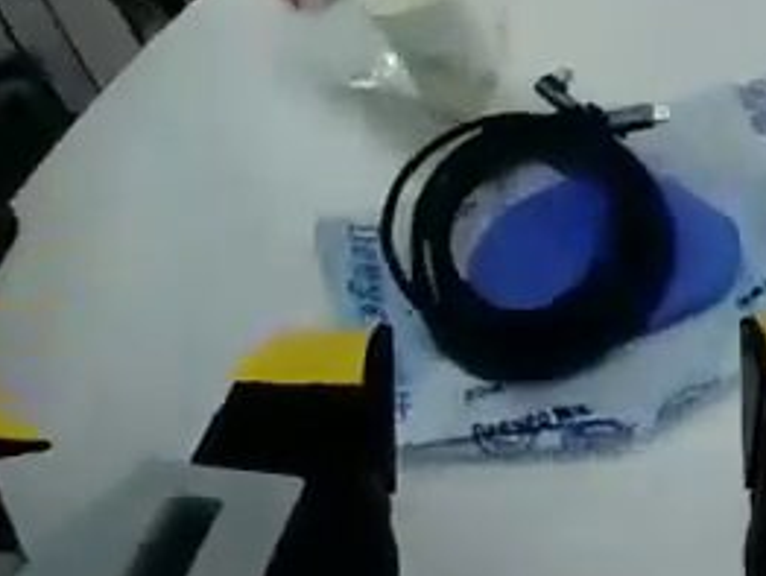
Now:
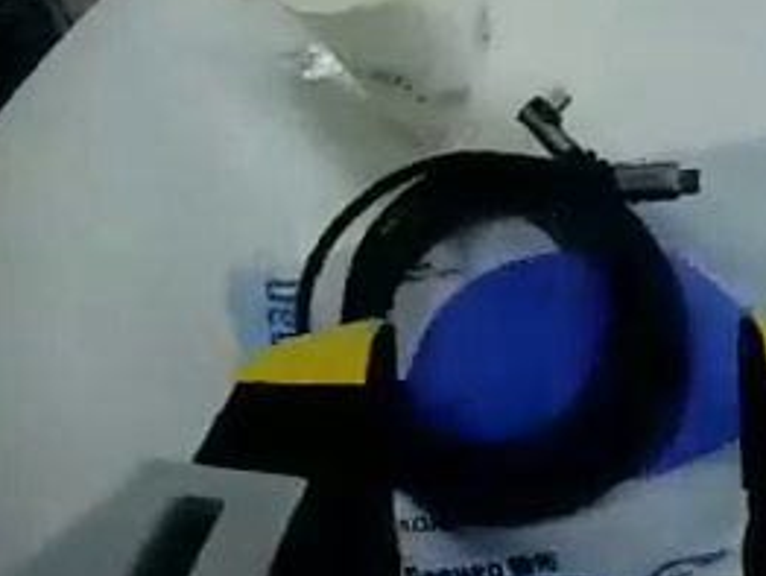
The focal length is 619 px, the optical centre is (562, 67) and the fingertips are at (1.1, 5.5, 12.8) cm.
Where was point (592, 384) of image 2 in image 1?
[603, 264]
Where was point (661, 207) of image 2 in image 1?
[642, 135]
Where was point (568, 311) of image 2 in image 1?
[579, 221]
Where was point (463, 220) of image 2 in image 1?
[495, 168]
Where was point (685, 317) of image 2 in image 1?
[669, 214]
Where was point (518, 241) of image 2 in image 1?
[539, 177]
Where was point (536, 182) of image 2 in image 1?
[549, 133]
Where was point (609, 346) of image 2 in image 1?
[613, 237]
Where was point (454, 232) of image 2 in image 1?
[490, 177]
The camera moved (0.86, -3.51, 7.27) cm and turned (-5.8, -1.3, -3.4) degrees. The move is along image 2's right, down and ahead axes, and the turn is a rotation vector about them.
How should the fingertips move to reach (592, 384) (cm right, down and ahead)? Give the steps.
Match in image 1: (603, 264)
Lens distortion: too large to triangulate
Depth by eye ≈ 14.9 cm
Right of the camera ≈ 0.8 cm
Down from the camera ≈ 8.4 cm
Offset = (right, down, depth) − fingertips = (0.8, 8.4, 14.9) − (1.1, 5.5, 12.8) = (-0.3, 2.9, 2.1) cm
Between the fingers? no
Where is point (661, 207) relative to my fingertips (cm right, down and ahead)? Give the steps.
Match in image 1: (642, 135)
Lens distortion: small
With the camera's turn undone = (642, 135) rotated by (5.8, 1.3, 3.4) degrees = (653, 77)
Disparity in y = 77 − 207 = -130 px
Pixels from centre = 77 − 67 = 10 px
Depth = (focal length × move down − pixels from centre × move ahead) / disparity = (619 × (-3.51) − 10 × 7.27) / (-130) = (-2172.69 − 72.7) / (-130) = -2245.39 / (-130) = 17.3 cm
Right of the camera = (x − centre x) × depth / focal length = (661 − 562) × 17.3 / 619 = 2.8 cm
Down from the camera = (y − centre y) × depth / focal length = (207 − 67) × 17.3 / 619 = 3.9 cm
Offset = (right, down, depth) − fingertips = (2.8, 3.9, 17.3) − (1.1, 5.5, 12.8) = (1.7, -1.6, 4.5) cm
Between the fingers? no
